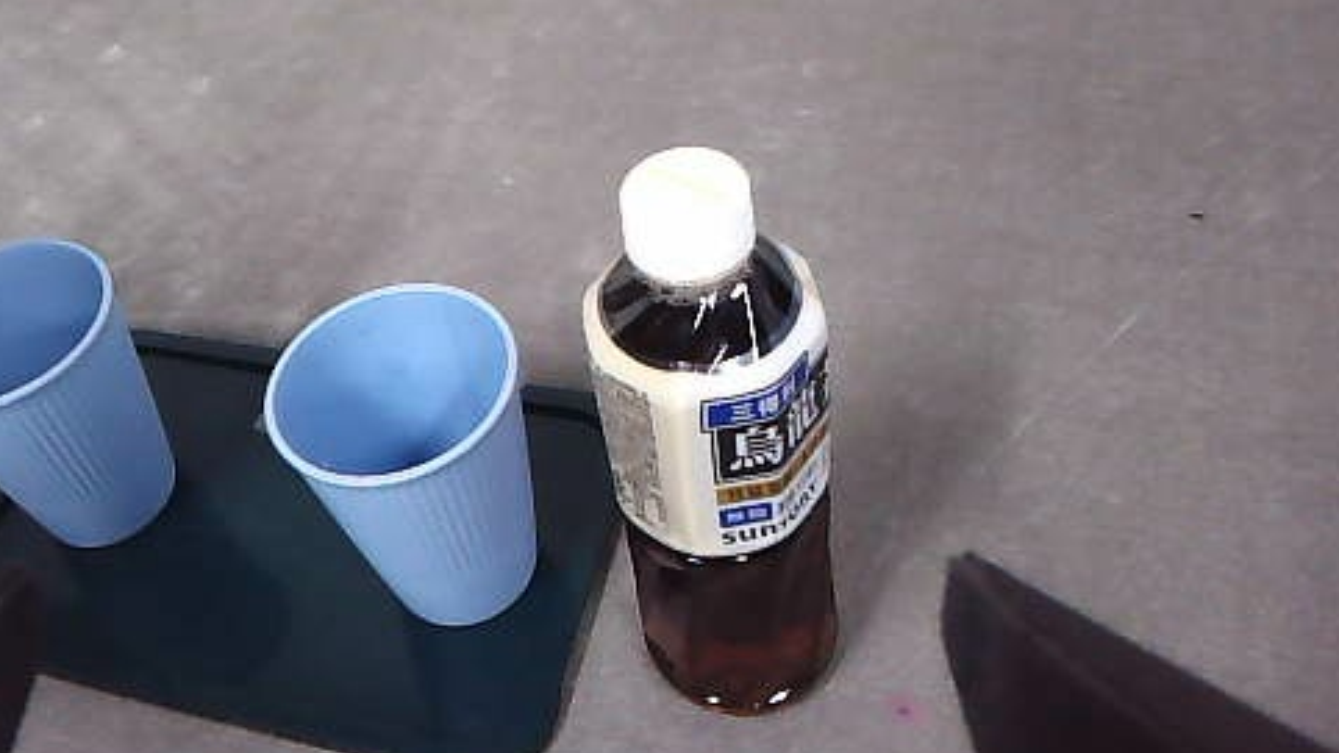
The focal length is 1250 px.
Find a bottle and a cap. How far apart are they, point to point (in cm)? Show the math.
Bottle: pixel (707, 323), depth ≈ 29.7 cm
Cap: pixel (682, 198), depth ≈ 29.0 cm
Gap in the image plane ≈ 3.0 cm
Depth gap = 29.7 - 29.0 = 0.7 cm
Straight-line distance = √(gap in the image plane² + depth gap²) = √(3.0² + 0.7²) = 3.1 cm
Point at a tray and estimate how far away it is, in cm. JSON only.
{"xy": [237, 609], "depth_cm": 47.3}
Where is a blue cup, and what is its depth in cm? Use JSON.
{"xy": [15, 359], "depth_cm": 49.4}
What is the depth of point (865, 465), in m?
0.47
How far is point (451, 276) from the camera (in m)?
0.58
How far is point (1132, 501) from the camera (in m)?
0.44
